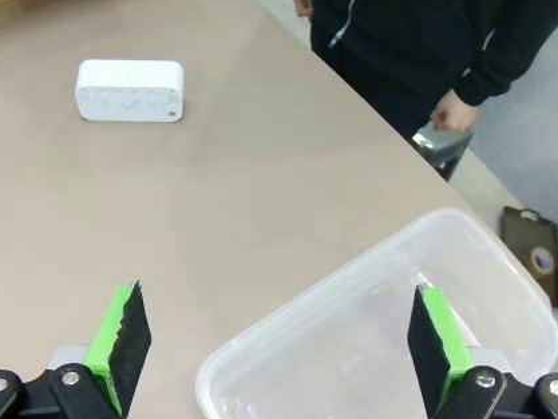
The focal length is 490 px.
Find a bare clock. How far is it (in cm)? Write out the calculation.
Pixel: (130, 91)
Edge pixels: (75, 89), (183, 92)
Size in pixels = √((183 - 75)² + (92 - 89)²) = 108 px
Physical size ≈ 13.6 cm
Depth = focal length × physical size / size in pixels = 490 × 13.6 / 108 = 61.7 cm
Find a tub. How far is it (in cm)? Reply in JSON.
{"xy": [465, 267], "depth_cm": 48.7}
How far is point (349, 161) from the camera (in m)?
0.634
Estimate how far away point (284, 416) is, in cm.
43.3
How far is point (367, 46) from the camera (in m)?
0.794
